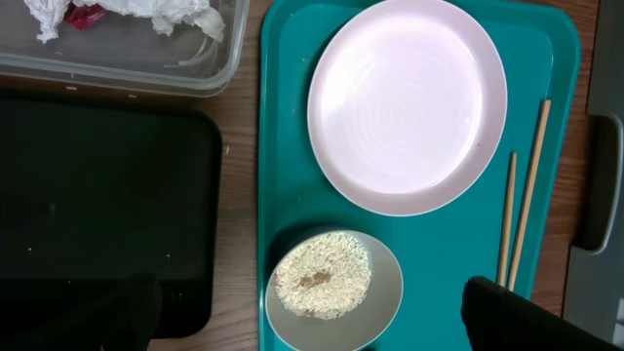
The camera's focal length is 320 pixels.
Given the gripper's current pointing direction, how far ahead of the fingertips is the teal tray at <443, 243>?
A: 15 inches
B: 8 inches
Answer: B
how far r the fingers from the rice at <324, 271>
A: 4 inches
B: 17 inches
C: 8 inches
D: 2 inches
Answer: C
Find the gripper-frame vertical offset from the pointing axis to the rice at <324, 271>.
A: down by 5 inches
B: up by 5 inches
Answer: A
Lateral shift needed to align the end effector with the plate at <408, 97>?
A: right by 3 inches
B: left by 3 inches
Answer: A
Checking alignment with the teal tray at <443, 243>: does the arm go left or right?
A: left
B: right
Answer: B
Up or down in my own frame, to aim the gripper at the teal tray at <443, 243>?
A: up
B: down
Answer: B
